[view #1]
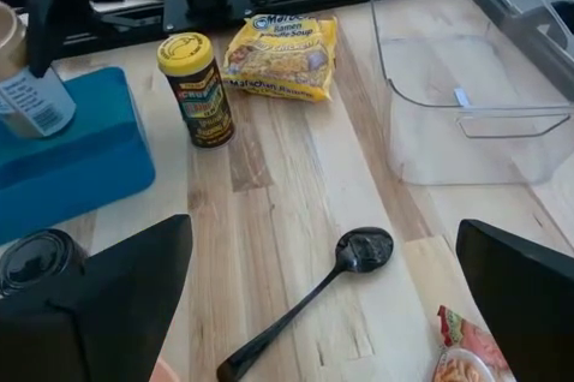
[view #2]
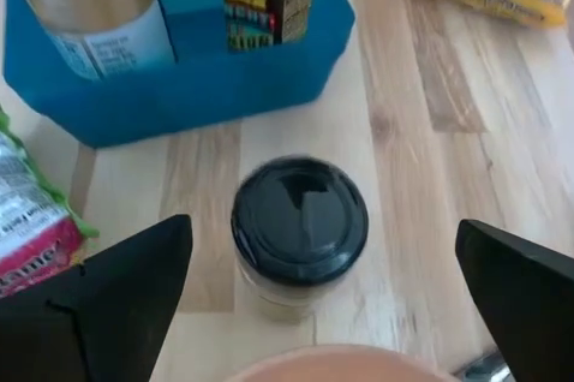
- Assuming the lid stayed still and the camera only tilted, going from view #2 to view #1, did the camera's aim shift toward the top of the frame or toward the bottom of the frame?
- Toward the bottom of the frame
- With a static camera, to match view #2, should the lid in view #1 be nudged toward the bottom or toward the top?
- Toward the bottom
